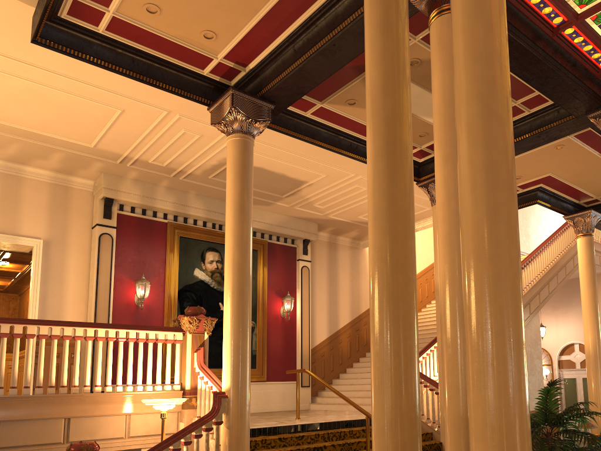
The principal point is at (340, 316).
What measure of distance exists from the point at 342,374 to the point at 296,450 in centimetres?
670

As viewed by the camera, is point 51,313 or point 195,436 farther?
point 51,313

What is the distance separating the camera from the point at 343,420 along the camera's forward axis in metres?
8.68

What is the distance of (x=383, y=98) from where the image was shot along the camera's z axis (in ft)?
12.4

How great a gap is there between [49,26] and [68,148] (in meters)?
3.60

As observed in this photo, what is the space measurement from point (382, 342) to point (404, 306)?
291 mm

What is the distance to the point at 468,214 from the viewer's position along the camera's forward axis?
309 cm

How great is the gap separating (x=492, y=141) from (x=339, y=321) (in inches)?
445

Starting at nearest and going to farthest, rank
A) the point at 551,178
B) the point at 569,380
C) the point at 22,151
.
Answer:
the point at 22,151 → the point at 551,178 → the point at 569,380

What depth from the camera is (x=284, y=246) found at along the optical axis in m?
13.0

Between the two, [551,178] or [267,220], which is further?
[267,220]

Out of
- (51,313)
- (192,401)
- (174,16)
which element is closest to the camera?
(174,16)

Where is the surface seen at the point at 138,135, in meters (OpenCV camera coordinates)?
(-3.40, -3.01, 8.48)

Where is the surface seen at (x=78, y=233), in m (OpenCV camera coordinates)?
(-5.19, -1.64, 10.06)

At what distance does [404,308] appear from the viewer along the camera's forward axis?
3.58 meters

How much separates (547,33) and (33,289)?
9.18 metres

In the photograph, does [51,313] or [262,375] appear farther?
[262,375]

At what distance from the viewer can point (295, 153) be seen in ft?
30.4

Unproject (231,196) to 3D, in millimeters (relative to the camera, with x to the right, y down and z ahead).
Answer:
(-1423, -1540, 6552)

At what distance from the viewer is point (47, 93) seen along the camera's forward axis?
7.23 metres

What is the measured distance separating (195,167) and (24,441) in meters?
5.82

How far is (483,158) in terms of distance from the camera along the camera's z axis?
3066 mm

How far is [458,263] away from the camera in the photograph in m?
4.17
